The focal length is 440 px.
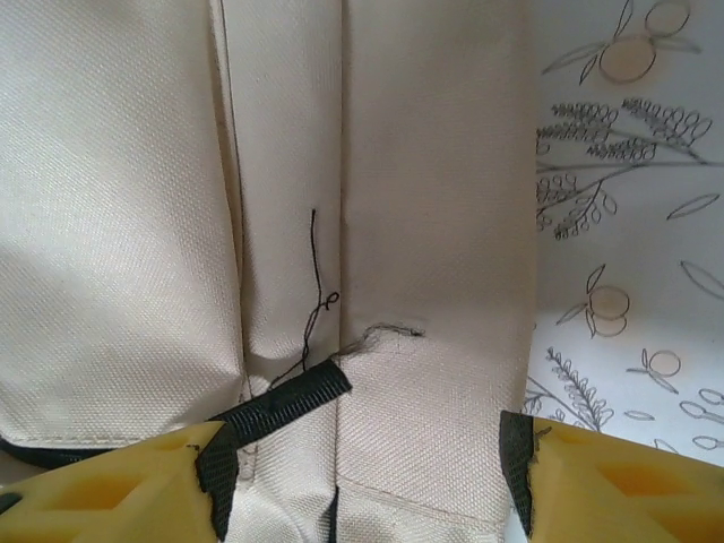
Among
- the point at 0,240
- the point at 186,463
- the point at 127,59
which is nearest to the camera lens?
the point at 186,463

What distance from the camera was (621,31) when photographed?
0.105m

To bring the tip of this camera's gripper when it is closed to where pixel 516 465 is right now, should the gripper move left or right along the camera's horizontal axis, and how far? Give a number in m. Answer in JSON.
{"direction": "right", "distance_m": 0.029}

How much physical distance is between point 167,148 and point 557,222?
0.343 ft

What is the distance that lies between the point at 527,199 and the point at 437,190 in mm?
24

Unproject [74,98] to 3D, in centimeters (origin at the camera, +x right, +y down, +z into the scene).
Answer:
(-7.6, -4.5, 11.4)

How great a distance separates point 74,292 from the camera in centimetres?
13.0

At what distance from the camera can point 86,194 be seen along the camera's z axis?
0.395 ft

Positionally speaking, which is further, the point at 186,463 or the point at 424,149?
the point at 424,149

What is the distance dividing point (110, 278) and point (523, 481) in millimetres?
118

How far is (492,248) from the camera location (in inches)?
4.63

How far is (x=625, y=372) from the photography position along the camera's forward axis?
0.383 ft

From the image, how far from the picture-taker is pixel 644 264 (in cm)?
11.1

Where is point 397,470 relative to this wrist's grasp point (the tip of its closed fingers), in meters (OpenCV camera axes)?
(0.008, 0.020, 0.029)

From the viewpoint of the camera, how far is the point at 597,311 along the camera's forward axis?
0.117 m

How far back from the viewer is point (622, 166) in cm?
10.9

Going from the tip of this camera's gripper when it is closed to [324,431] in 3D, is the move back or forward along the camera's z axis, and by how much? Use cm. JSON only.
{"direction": "forward", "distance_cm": 3.3}

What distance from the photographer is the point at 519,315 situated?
0.392ft

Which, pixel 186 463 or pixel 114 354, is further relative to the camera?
pixel 114 354

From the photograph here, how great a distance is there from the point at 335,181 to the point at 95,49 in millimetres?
68

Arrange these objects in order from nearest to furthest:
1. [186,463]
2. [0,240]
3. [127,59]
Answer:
1. [186,463]
2. [127,59]
3. [0,240]

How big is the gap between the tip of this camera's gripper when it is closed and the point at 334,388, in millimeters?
28

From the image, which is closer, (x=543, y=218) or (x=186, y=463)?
(x=186, y=463)

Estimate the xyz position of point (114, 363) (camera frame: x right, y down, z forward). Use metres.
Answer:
(-0.072, 0.027, 0.126)

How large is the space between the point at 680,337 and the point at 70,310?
6.64 inches

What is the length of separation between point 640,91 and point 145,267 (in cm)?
13.5

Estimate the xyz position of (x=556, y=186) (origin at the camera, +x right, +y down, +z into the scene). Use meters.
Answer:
(0.050, -0.022, 0.116)
